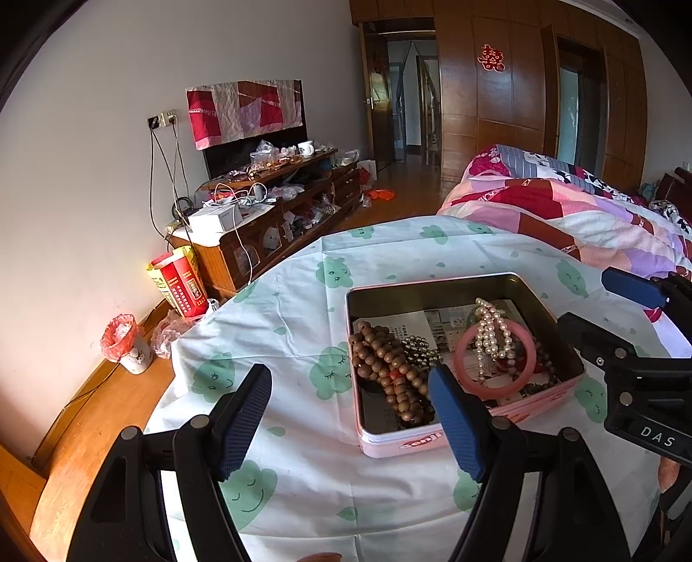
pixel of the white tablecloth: (302, 311)
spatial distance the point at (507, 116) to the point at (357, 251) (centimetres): 290.0
